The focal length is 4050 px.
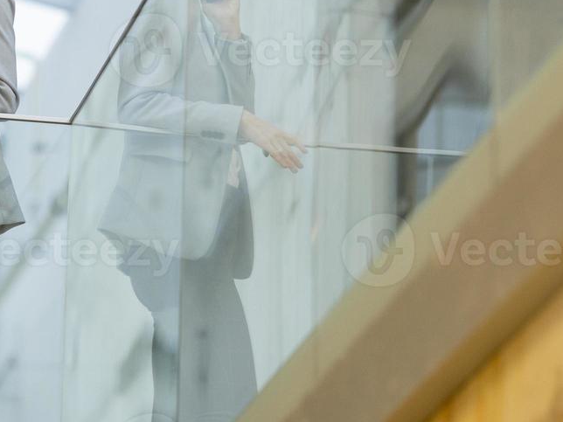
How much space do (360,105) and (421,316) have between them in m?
0.94

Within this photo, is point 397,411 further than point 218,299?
No

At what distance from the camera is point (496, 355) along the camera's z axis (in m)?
4.86

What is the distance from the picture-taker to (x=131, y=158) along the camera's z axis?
8.77 meters

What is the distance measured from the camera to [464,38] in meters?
5.23

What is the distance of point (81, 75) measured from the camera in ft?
66.5

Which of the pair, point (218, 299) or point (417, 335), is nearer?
point (417, 335)

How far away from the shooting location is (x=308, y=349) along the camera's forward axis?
617 cm

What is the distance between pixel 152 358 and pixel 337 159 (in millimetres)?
1971

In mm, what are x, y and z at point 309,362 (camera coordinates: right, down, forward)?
(43, 229, 6115)

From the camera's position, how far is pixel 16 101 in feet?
30.3

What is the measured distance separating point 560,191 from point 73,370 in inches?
190

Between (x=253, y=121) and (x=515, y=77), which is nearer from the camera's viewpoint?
(x=515, y=77)

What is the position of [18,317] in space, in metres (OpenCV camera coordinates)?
(-0.60, 0.24, 9.26)

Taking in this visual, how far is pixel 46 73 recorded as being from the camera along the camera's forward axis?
20.6 meters

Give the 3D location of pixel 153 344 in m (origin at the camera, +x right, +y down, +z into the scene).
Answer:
(-0.26, 0.27, 8.14)

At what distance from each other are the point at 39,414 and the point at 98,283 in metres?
0.40

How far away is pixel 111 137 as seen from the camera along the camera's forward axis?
912 centimetres

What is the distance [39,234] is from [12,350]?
30 cm

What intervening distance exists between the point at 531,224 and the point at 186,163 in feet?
11.1

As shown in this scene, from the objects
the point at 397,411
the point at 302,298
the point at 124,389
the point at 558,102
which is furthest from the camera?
the point at 124,389

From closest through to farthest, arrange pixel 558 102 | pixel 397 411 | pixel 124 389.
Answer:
pixel 558 102 → pixel 397 411 → pixel 124 389

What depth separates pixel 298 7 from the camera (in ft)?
21.9
